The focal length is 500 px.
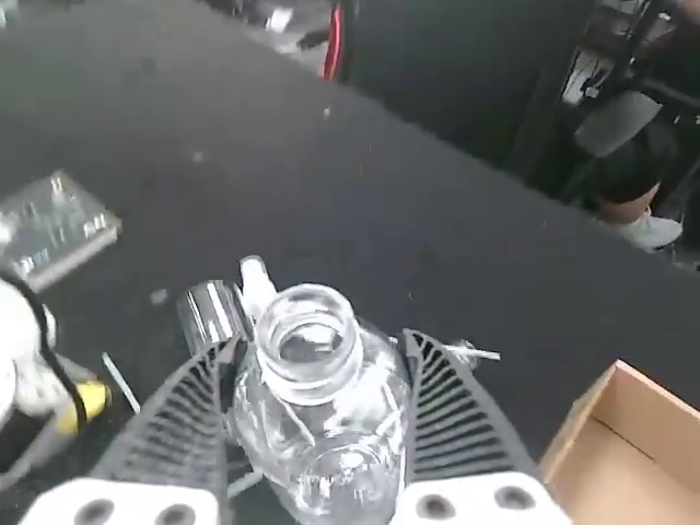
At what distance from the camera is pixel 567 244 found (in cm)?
40.1

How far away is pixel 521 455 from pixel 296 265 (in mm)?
279

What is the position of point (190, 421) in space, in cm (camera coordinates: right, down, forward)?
(-3.0, 3.2, 9.7)

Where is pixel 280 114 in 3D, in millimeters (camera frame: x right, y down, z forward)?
(-61, -136, 475)

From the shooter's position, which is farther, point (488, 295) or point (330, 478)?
point (488, 295)

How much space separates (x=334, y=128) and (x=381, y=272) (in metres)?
0.176

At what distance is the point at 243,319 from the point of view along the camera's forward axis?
0.313 m

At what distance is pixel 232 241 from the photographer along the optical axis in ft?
1.199

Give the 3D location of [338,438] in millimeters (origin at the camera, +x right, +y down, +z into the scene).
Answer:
(-1, 43, 117)

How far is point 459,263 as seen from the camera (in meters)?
0.377

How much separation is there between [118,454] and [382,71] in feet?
2.558

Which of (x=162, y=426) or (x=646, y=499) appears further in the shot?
(x=646, y=499)

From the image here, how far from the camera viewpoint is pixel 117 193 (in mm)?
387

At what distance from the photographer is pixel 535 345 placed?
1.106ft

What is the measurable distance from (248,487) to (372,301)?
14.0cm

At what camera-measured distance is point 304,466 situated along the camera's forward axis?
0.118 metres

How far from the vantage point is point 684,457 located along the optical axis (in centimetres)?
27.8

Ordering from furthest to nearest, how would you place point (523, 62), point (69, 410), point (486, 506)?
point (523, 62) → point (69, 410) → point (486, 506)

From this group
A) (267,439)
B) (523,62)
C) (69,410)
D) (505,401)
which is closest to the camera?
(267,439)

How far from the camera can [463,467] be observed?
8.7 centimetres

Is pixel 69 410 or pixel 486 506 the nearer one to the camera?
pixel 486 506

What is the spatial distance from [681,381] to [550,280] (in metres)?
0.105

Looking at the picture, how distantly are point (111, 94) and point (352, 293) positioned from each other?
12.30 inches
